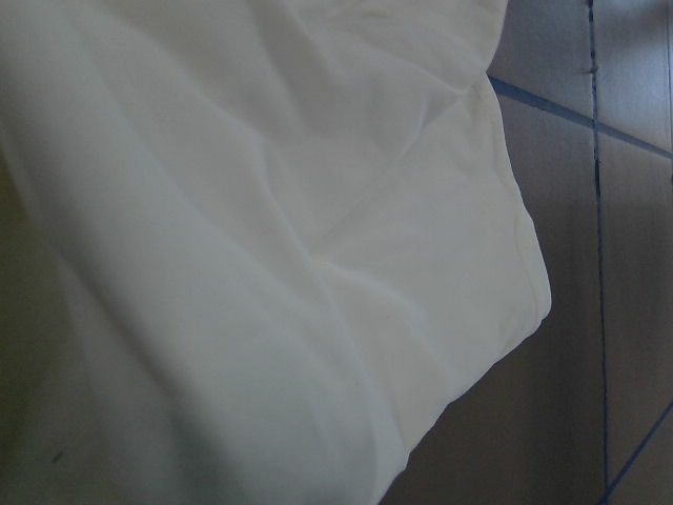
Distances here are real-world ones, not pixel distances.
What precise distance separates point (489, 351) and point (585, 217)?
24.8cm

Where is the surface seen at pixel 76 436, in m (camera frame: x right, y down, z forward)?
(-0.078, 0.054, 0.147)

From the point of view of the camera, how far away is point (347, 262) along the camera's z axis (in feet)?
0.752

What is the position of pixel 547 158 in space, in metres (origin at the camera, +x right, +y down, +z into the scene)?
(0.179, -0.083, 0.417)

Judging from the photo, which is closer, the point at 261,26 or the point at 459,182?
the point at 261,26

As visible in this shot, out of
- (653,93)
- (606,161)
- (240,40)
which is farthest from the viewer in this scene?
(653,93)

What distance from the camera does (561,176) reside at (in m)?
0.439

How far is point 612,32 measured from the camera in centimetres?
56.5

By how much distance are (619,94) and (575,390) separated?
36.2cm

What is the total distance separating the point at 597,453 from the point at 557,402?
0.130 metres

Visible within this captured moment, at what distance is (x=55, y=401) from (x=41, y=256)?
4.3 centimetres

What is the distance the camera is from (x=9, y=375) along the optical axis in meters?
0.134

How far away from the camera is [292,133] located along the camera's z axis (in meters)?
0.208

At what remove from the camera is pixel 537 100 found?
1.330 ft

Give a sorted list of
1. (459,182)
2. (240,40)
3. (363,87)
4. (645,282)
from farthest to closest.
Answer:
(645,282)
(459,182)
(363,87)
(240,40)

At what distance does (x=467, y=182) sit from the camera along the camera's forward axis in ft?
1.013

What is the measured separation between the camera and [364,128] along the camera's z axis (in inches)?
9.32

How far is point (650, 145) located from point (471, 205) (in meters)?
0.535

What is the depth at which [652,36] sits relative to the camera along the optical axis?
713 mm

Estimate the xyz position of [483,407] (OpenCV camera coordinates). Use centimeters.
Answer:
(9.8, 10.2, 32.9)

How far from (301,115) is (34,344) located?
0.433ft

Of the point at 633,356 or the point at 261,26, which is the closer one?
the point at 261,26

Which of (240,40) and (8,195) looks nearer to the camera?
(8,195)
